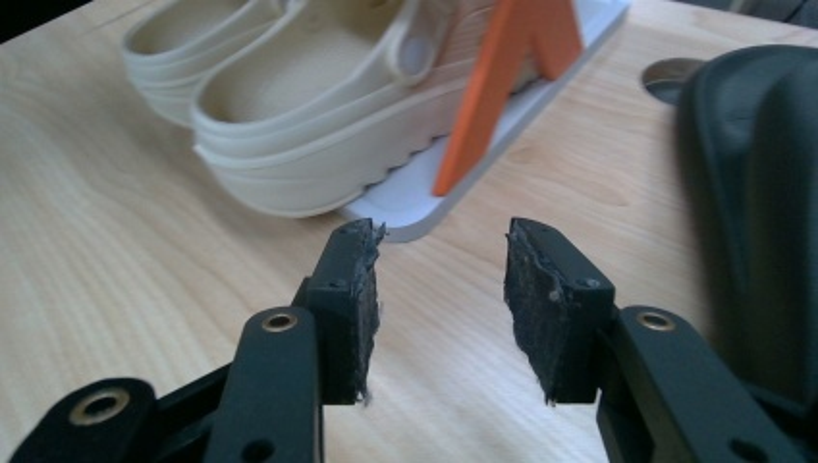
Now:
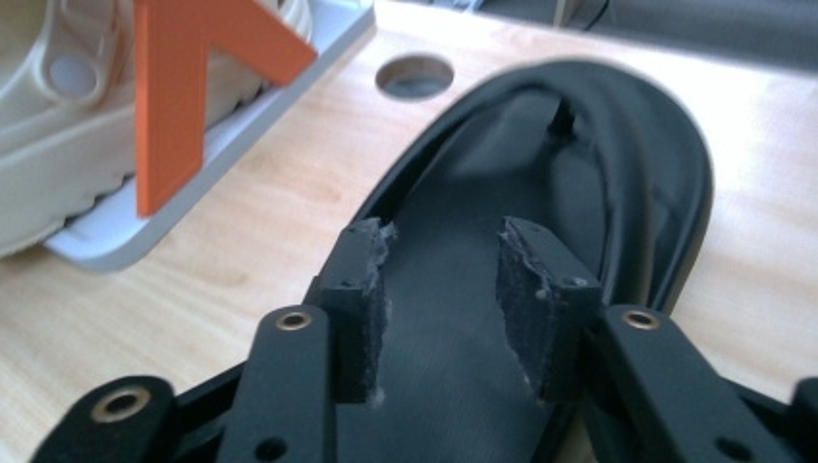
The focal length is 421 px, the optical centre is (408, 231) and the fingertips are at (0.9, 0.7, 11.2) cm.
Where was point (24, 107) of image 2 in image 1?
[372, 81]
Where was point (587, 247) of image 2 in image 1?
out of view
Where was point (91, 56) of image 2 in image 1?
[431, 38]
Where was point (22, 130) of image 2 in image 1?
[366, 102]
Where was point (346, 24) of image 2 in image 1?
[606, 20]
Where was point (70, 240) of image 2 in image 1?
[371, 208]
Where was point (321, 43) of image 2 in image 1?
[587, 37]
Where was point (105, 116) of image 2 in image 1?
[419, 95]
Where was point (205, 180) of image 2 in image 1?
[482, 166]
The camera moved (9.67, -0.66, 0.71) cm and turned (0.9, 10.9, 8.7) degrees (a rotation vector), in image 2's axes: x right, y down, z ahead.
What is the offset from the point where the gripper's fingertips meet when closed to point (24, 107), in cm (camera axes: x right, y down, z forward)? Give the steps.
In image 1: (372, 81)
Lens distortion: small
Without the rotation = (372, 81) rotated by (-0.9, -10.9, -8.7) degrees = (267, 96)
Shift in x = 267 − 24 = 243 px
Pixels from centre = 267 − 408 = -141 px
Depth = (focal length × move right − pixels from centre × move ahead) / shift = (421 × 9.67 − (-141) × 0.71) / 243 = (4071.07 − (-100.11)) / 243 = 4171.18 / 243 = 17.2 cm
Right of the camera = (x − centre x) × depth / focal length = (24 − 408) × 17.2 / 421 = -15.7 cm
Down from the camera = (y − centre y) × depth / focal length = (107 − 231) × 17.2 / 421 = -5.1 cm
From the fingertips = (right, down, depth) − fingertips = (-15.7, -5.1, 17.2) − (0.9, 0.7, 11.2) = (-16.6, -5.8, 6.0) cm
Between the fingers? no
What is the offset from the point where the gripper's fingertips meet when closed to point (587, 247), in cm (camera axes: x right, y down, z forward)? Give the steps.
In image 1: out of view, so can't triangulate
Depth by eye ≈ 17.3 cm
Right of the camera = (x − centre x) × depth / focal length = (587 − 408) × 17.3 / 421 = 7.4 cm
Down from the camera = (y − centre y) × depth / focal length = (247 − 231) × 17.3 / 421 = 0.7 cm
From the fingertips = (right, down, depth) − fingertips = (7.4, 0.7, 17.3) − (0.9, 0.7, 11.2) = (6.5, 0.0, 6.1) cm
Between the fingers? no
